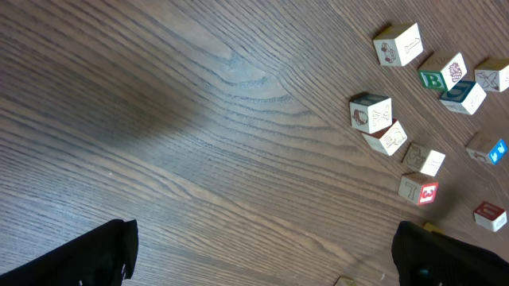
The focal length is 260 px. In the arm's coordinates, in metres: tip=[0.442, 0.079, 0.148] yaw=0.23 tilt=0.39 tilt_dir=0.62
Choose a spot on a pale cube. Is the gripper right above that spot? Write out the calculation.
Pale cube: pixel (398, 42)
Spot straight below the gripper: (193, 129)
Gap right in the image ~ 0.196 m
Gap up in the image ~ 0.080 m
Image right, in the arm's axes = (cos(yaw), sin(yaw)) = (cos(0.23), sin(0.23)) = (0.974, 0.228)
Image up, in the arm's axes = (-sin(yaw), cos(yaw)) = (-0.228, 0.974)
Move = gap right * image right + gap up * image up = 0.196 * (0.974, 0.228) + 0.080 * (-0.228, 0.974) = (0.173, 0.123) m
New position = tip + move = (0.442, 0.079) + (0.173, 0.123) = (0.615, 0.202) m
Distance to move = sqrt(0.173**2 + 0.123**2) = 0.212 m
Lined up (within 0.02 m)? 0.212 >= 0.02, so no
